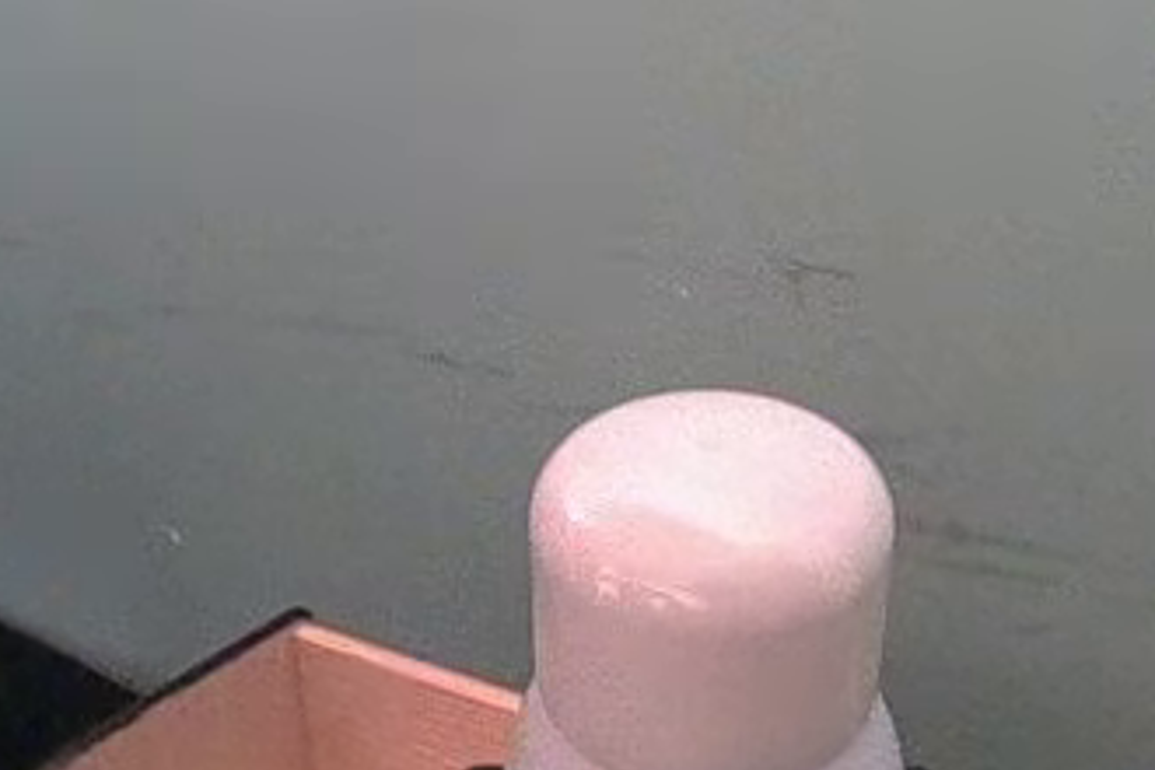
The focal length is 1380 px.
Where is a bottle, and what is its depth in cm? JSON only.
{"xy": [705, 768], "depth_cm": 12.3}
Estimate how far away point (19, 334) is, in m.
0.549
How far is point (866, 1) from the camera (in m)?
0.293
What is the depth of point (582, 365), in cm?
37.5
